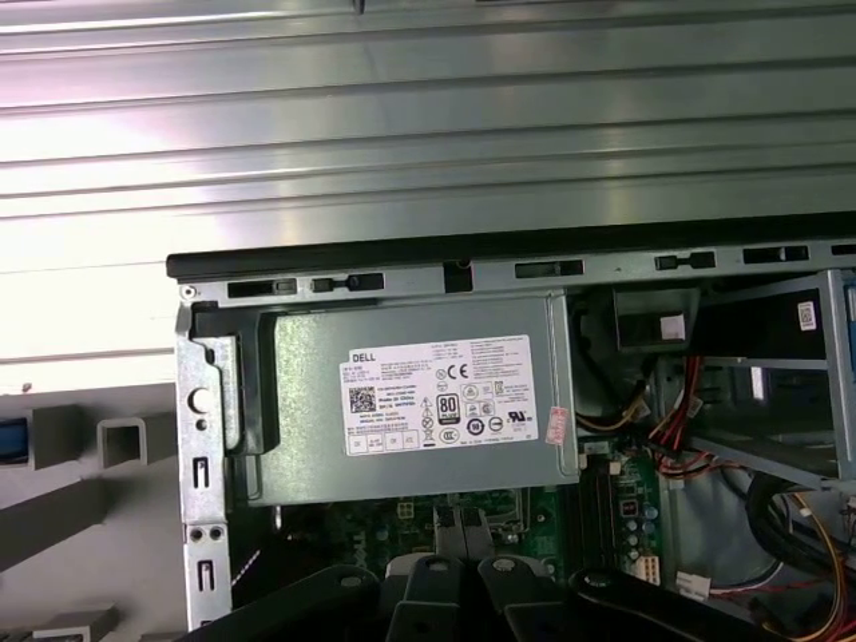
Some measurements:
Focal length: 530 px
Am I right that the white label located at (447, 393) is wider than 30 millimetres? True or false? true
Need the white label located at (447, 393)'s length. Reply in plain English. I make the white label located at (447, 393) about 76 millimetres.
